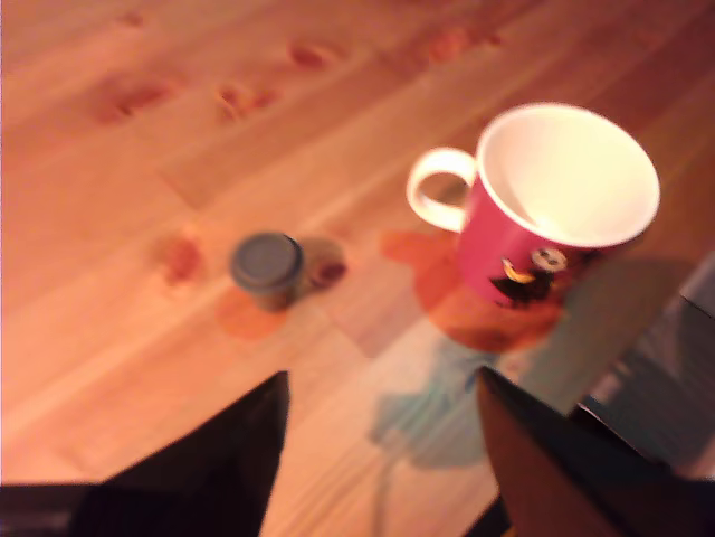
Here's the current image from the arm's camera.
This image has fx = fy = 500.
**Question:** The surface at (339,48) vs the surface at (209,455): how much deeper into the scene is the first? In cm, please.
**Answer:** Roughly 30 centimeters farther from the camera.

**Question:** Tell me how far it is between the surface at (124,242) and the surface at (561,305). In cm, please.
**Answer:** My estimate is 25 centimeters.

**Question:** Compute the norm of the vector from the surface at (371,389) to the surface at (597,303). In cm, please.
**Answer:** Roughly 14 centimeters in a straight line.

